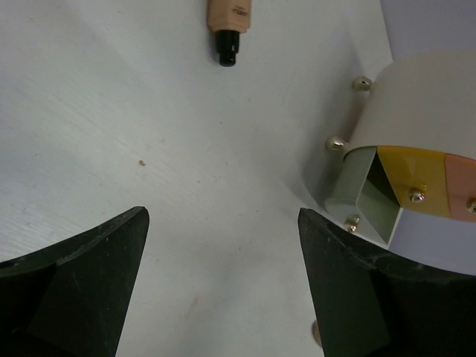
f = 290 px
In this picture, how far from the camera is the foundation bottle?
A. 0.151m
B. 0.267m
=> B
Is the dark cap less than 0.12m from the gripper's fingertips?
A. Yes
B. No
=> B
